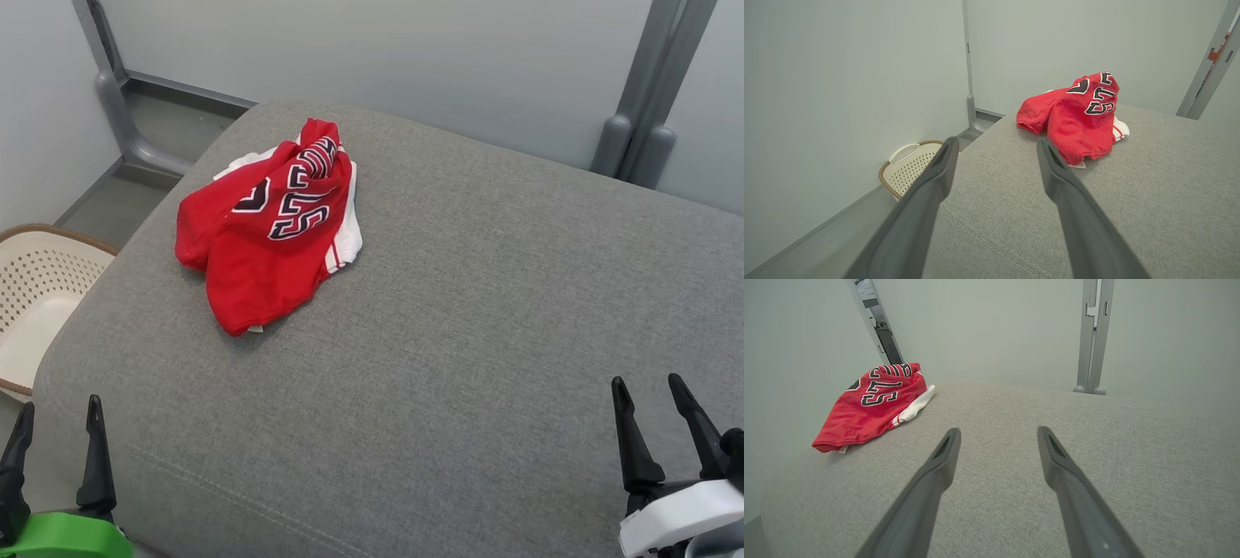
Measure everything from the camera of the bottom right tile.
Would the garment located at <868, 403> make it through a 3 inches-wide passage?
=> No
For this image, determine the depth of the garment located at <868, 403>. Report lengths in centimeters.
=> ~37.0 centimeters
